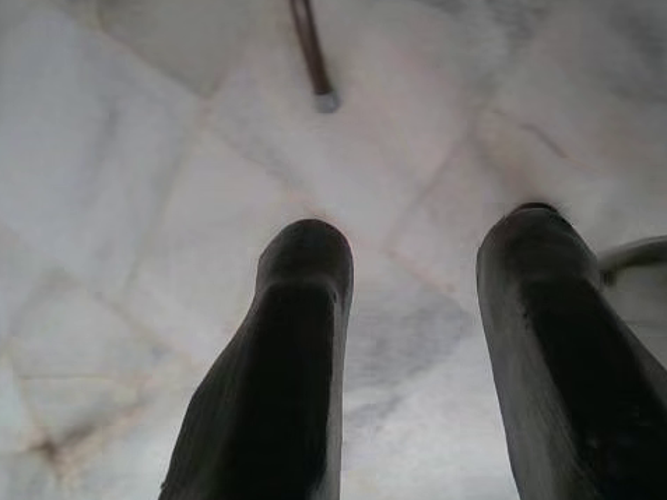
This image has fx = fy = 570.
Operator: Of the surface at (460, 7) and the surface at (87, 344), which has the smaller depth?
Robot: surface at (460, 7)
Operator: Which sits in front relative to the camera, the surface at (455, 94) or the surface at (562, 309)?
Robot: surface at (562, 309)
Operator: Please tell me the depth of the surface at (442, 337) as seen from the camera. Measure in mm. Just the number.
Robot: 604
Operator: Tell me the distance from the viewpoint to the surface at (278, 125). Measure in mm. Just the number.
Robot: 614
Operator: How much distance separates the camera from the surface at (428, 400) in mm? Just the number.
Robot: 614
